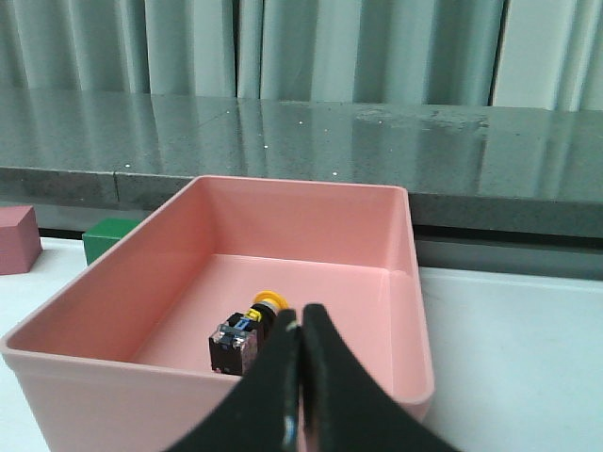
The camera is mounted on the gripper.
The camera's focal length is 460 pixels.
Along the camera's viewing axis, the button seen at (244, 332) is 363 mm out.
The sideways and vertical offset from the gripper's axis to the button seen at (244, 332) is 47 mm left and 143 mm down.
